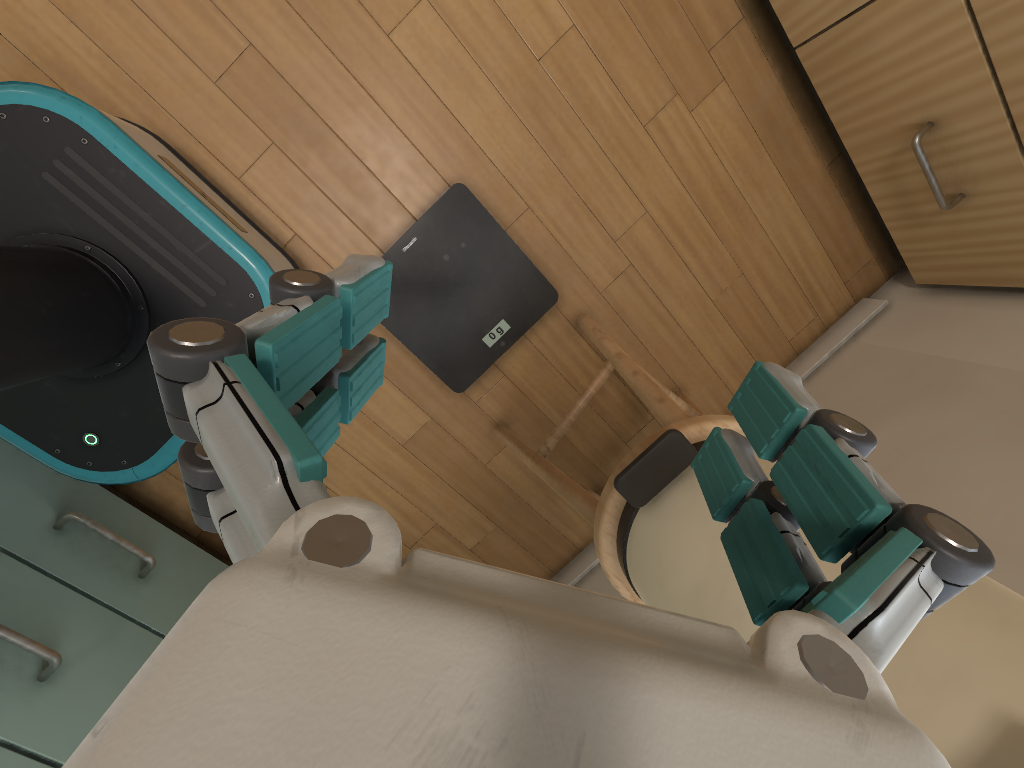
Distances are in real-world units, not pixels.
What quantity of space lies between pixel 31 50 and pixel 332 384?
1.02 m

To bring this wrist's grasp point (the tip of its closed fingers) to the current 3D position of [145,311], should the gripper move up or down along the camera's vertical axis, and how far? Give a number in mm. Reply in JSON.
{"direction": "up", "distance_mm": 98}

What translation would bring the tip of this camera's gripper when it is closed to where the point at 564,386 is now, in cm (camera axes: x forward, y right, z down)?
(80.2, 10.3, 1.0)

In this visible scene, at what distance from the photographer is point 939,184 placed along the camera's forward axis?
27.44 inches

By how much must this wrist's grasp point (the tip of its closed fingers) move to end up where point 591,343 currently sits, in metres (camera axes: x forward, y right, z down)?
(0.785, 0.160, -0.085)

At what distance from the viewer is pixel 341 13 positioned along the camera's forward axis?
709 millimetres

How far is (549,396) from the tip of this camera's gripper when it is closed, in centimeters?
80.7

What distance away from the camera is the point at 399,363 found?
2.882 ft

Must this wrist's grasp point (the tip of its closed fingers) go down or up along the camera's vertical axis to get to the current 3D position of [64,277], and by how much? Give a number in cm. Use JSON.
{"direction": "up", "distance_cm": 12.3}

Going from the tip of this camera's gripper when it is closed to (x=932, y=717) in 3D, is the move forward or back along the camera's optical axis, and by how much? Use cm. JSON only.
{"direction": "forward", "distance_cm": 7.8}

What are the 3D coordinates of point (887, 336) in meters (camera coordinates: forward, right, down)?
(0.901, 0.800, -0.101)

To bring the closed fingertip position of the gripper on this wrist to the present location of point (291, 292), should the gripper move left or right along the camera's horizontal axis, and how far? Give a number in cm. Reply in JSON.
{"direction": "left", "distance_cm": 6.8}

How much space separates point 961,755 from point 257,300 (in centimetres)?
79.0

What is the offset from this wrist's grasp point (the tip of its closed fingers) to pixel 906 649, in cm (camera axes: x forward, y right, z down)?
(10.5, 22.1, 16.3)

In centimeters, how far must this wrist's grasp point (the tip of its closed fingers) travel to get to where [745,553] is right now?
7.8

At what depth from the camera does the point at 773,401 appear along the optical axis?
0.12 metres

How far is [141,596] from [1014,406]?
55.31 inches

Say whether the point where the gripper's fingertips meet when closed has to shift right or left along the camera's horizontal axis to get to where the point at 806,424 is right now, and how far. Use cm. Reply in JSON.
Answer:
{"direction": "right", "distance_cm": 6.5}

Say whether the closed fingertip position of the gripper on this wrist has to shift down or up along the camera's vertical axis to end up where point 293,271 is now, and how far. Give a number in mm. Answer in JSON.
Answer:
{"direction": "up", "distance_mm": 24}

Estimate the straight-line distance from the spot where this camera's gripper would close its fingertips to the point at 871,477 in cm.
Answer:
8.8
